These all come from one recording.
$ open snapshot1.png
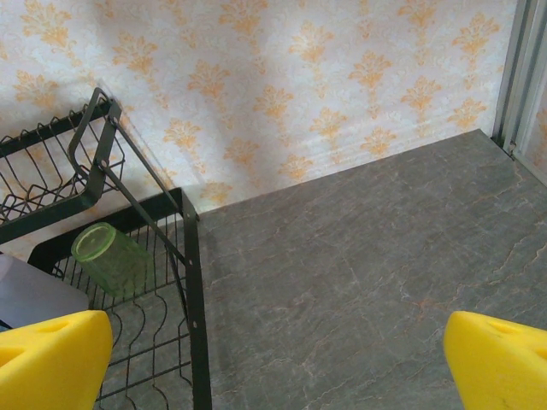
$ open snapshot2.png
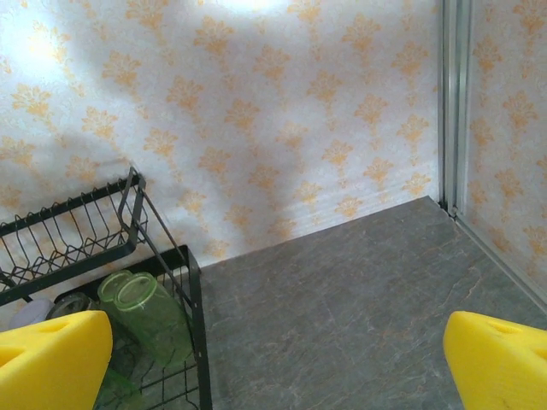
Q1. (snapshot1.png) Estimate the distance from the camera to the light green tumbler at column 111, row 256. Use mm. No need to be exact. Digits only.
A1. 459

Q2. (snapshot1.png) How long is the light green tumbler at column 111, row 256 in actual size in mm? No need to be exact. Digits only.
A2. 120

